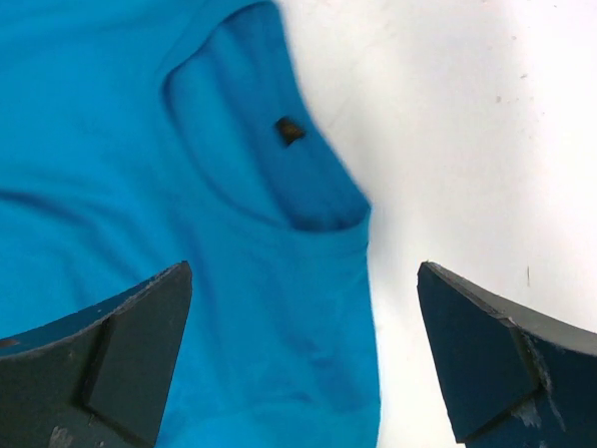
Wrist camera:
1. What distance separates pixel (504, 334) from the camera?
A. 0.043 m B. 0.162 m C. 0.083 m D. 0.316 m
C. 0.083 m
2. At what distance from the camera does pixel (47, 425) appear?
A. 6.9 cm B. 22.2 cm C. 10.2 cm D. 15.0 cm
A. 6.9 cm
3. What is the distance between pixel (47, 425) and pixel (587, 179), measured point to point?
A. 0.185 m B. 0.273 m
B. 0.273 m
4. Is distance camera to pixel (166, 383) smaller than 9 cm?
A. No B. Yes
A. No
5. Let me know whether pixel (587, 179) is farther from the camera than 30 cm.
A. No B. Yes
A. No
